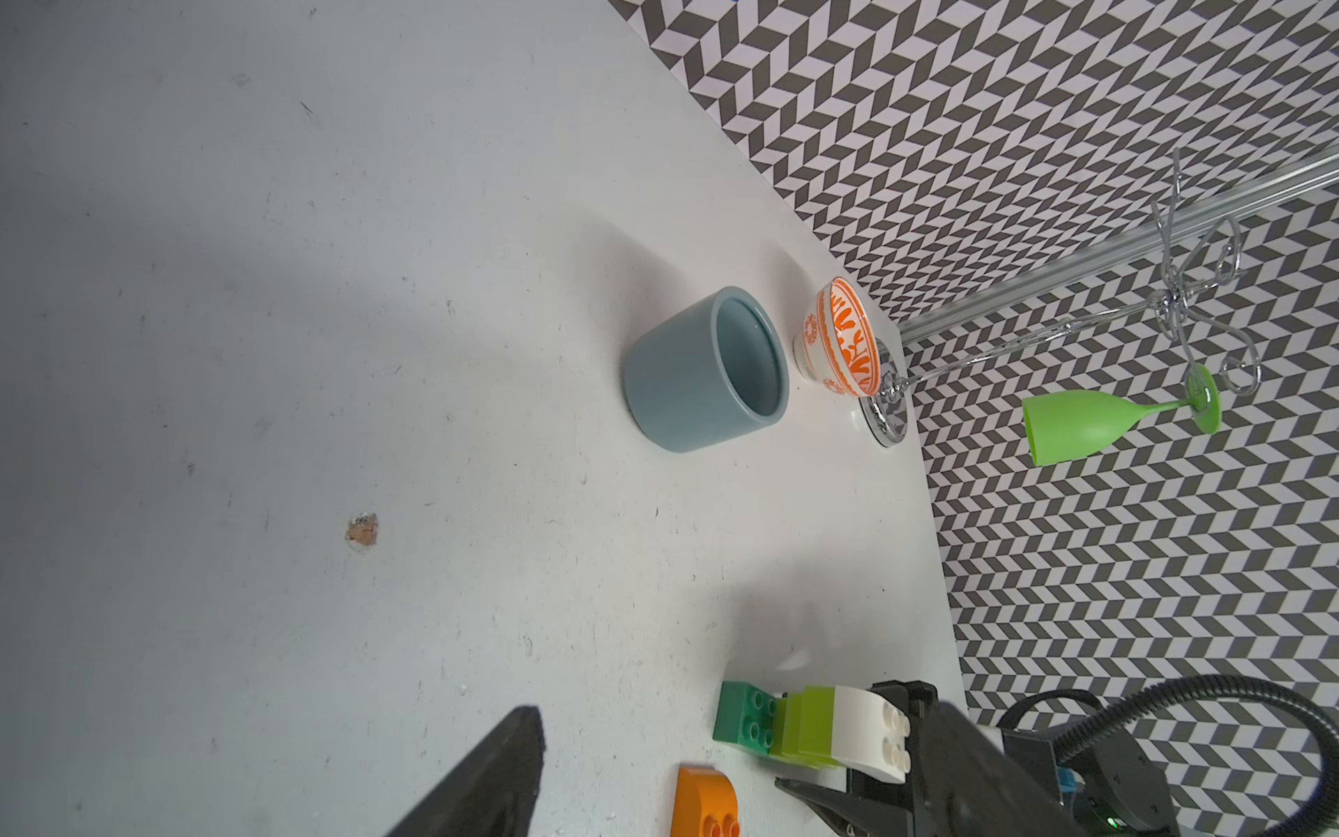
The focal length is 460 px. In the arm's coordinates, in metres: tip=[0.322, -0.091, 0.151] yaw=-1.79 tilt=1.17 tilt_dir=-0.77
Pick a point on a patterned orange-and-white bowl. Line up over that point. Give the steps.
Patterned orange-and-white bowl: pixel (834, 341)
Where the gripper would land: (427, 701)
Gap right in the image: about 0.261 m
Gap up in the image: about 0.273 m
Image right, in the arm's axes = (cos(yaw), sin(yaw)) = (cos(-1.79), sin(-1.79)) = (-0.217, -0.976)
Image up, in the arm's axes = (-sin(yaw), cos(yaw)) = (0.976, -0.217)
Move = gap right * image right + gap up * image up = 0.261 * (-0.217, -0.976) + 0.273 * (0.976, -0.217) = (0.210, -0.314) m
Goal = tip + move = (0.322, -0.091) + (0.210, -0.314) = (0.532, -0.405) m
Distance to move = sqrt(0.210^2 + (-0.314)^2) = 0.378 m
Lined up to begin with (within 0.02 m)? 0.378 >= 0.02, so no
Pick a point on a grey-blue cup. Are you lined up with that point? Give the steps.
Grey-blue cup: pixel (704, 367)
Where the gripper would land: (427, 701)
Gap right in the image: about 0.074 m
Gap up in the image: about 0.146 m
Image right, in the arm's axes = (cos(yaw), sin(yaw)) = (cos(-1.79), sin(-1.79)) = (-0.217, -0.976)
Image up, in the arm's axes = (-sin(yaw), cos(yaw)) = (0.976, -0.217)
Move = gap right * image right + gap up * image up = 0.074 * (-0.217, -0.976) + 0.146 * (0.976, -0.217) = (0.126, -0.104) m
Goal = tip + move = (0.322, -0.091) + (0.126, -0.104) = (0.448, -0.195) m
Distance to move = sqrt(0.126^2 + (-0.104)^2) = 0.163 m
Lined up (within 0.02 m)? 0.163 >= 0.02, so no
